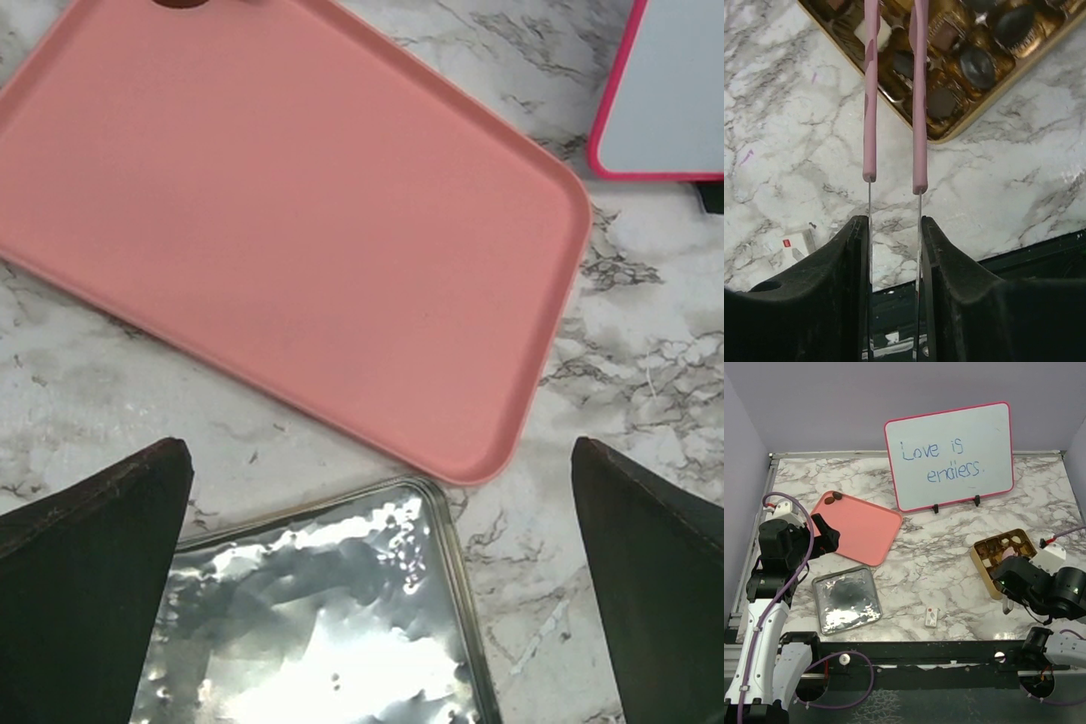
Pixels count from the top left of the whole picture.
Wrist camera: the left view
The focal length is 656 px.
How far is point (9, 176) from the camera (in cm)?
29.9
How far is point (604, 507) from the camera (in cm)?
12.5
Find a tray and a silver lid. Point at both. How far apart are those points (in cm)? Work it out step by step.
Tray: pixel (262, 227), depth ≈ 34.3 cm
Silver lid: pixel (322, 633), depth ≈ 31.8 cm
Difference in the image plane ≈ 20.7 cm
Depth difference = 34.3 - 31.8 = 2.5 cm
Distance = √(difference in the image plane² + depth difference²) = √(20.7² + 2.5²) = 20.9 cm
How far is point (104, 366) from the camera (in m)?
0.303
